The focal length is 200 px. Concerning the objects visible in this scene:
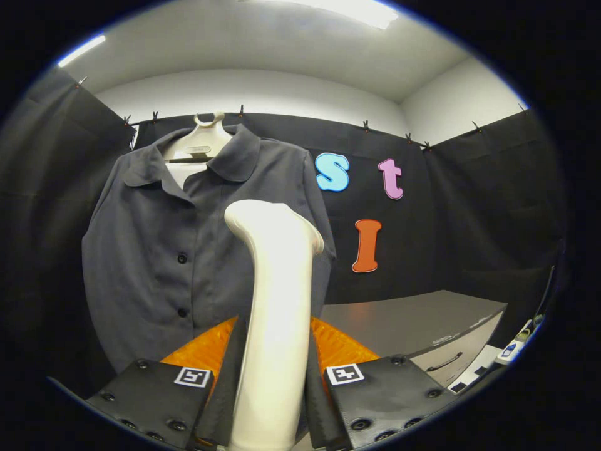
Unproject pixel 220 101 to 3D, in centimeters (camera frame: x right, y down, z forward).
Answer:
(-66.3, -130.6, 143.3)

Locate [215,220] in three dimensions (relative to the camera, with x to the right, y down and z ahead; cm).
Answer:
(-12.8, -1.0, 29.2)

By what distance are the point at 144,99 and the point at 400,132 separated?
2.74 meters

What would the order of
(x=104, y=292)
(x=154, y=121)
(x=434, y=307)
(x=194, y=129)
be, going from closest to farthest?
(x=104, y=292), (x=194, y=129), (x=434, y=307), (x=154, y=121)

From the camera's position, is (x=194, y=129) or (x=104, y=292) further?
(x=194, y=129)

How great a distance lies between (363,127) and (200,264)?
1.41 metres

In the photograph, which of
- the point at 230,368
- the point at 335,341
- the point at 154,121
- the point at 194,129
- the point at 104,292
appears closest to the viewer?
the point at 230,368

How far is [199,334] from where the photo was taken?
0.798 ft

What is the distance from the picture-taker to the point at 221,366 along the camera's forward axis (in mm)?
67

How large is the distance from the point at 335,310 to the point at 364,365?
468 mm

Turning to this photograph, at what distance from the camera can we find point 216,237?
0.28m

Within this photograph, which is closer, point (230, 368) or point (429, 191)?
point (230, 368)

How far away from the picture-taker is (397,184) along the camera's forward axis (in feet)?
3.79

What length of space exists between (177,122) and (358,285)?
1.58m

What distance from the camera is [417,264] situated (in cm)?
110.0

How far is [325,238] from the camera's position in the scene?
31.1 cm

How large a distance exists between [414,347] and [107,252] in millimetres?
567

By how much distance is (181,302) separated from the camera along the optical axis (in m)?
0.25

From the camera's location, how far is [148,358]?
0.633ft

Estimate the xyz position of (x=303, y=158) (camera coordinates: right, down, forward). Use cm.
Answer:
(0.8, -14.2, 36.4)

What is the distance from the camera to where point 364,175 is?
1.12m

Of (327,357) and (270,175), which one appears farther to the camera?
(270,175)

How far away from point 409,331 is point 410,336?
0.077 feet
